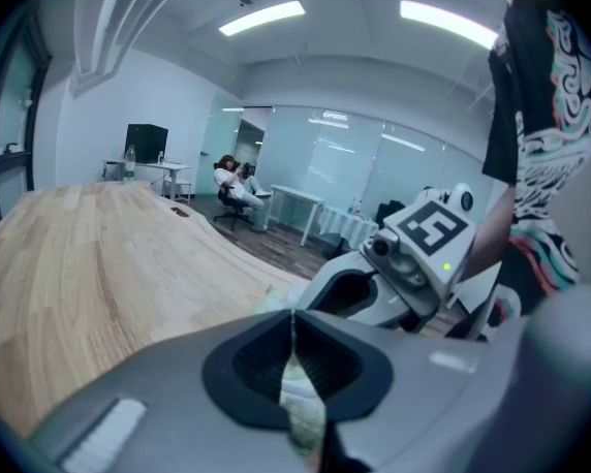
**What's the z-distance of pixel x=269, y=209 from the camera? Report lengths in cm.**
251.3 centimeters

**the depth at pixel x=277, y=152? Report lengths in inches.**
118.4 inches

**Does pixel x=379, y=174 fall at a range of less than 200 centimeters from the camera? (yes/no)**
no

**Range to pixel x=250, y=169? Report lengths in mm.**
3436 millimeters

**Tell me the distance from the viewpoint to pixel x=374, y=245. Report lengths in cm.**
15.2 centimeters

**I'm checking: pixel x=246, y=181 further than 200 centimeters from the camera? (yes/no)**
yes

